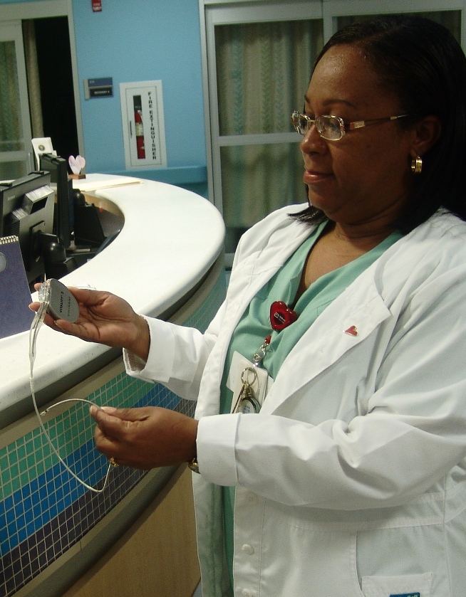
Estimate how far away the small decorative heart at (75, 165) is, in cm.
429.3
